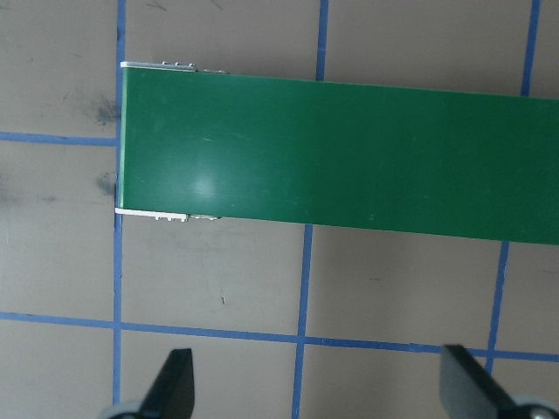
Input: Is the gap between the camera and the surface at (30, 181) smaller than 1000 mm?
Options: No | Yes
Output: Yes
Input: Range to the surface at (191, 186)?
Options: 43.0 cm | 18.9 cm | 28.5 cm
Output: 43.0 cm
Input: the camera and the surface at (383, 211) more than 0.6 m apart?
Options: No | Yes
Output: No
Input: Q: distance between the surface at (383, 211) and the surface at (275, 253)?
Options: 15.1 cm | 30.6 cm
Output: 15.1 cm
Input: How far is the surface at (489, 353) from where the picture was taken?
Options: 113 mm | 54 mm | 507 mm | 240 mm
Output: 507 mm
